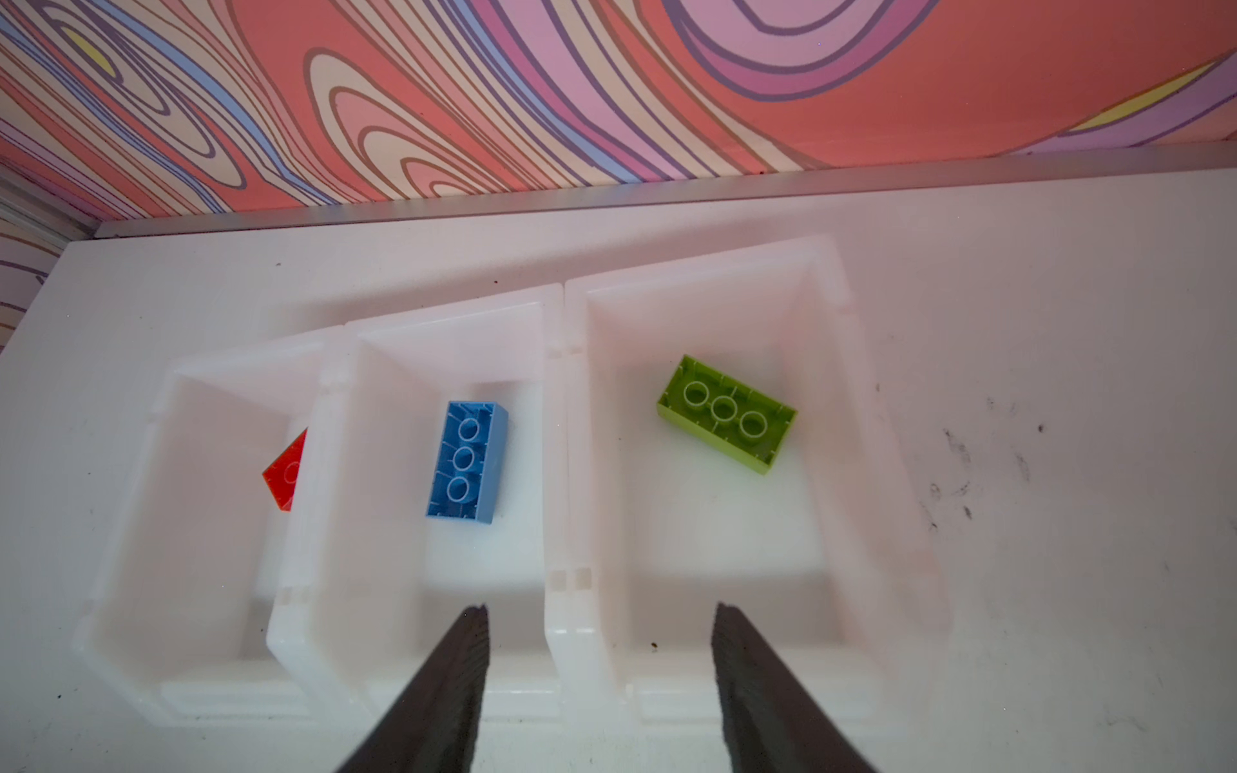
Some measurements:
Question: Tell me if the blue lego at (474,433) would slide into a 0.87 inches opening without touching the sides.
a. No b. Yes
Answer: a

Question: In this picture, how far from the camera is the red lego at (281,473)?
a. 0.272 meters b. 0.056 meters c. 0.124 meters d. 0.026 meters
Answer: a

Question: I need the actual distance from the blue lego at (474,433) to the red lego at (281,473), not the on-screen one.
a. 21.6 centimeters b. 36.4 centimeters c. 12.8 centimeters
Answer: c

